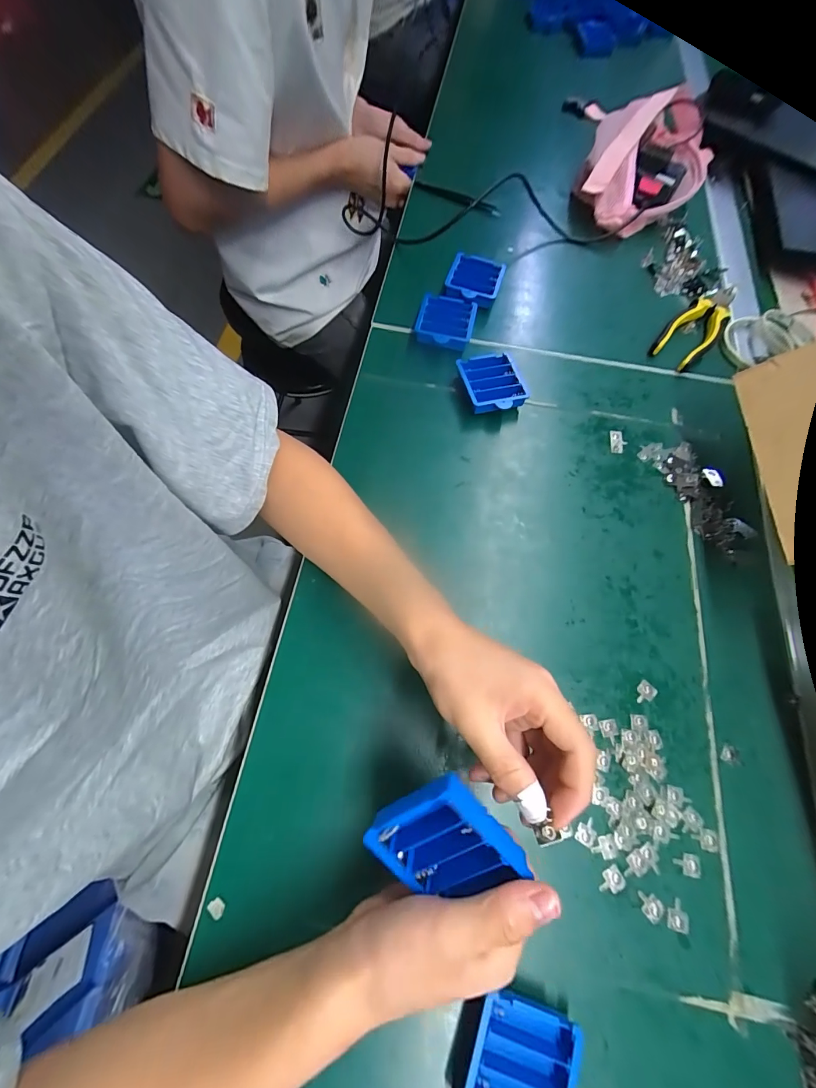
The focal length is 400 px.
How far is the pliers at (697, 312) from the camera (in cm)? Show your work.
Edge pixels: (652, 357), (722, 288)
Physical span across the line of sight ≈ 12.2 cm
Apparent span = √((722 - 652)² + (357 - 288)²) = 98 px
Distance from the camera = focal length × physical span / apparent span = 400 × 12.2 / 98 = 49.8 cm
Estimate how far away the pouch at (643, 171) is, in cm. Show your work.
Edge pixels: (573, 192), (702, 116)
Physical span across the line of sight ≈ 21.9 cm
Apparent span = √((702 - 573)² + (192 - 116)²) = 150 px
Distance from the camera = focal length × physical span / apparent span = 400 × 21.9 / 150 = 58.4 cm
